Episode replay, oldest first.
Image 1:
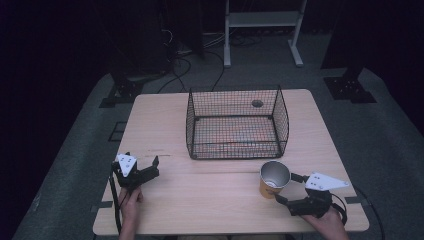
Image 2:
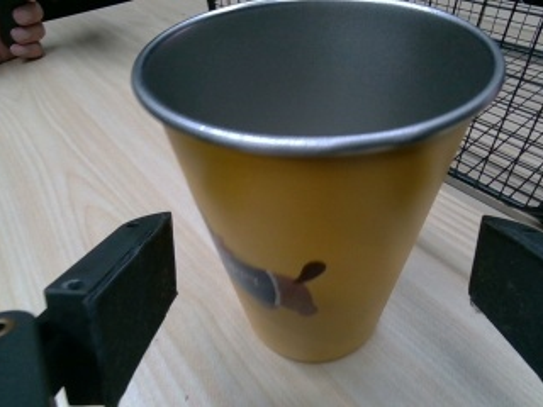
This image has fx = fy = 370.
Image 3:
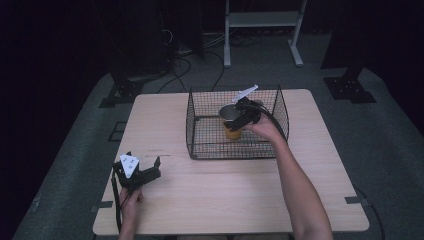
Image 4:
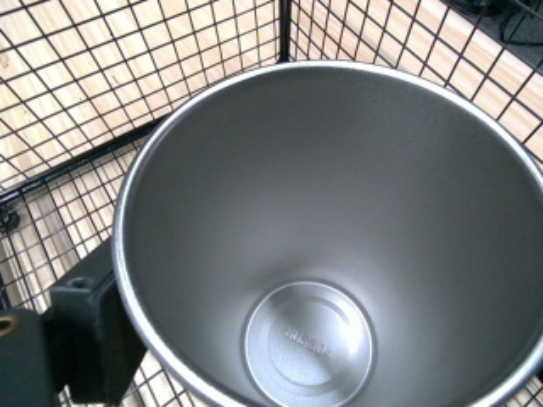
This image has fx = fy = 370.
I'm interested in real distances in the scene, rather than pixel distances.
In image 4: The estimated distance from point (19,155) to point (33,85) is 3 inches.
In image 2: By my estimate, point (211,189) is 3 inches from the camera.
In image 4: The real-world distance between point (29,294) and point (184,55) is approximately 7 inches.
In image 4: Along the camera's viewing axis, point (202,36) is 11 inches out.
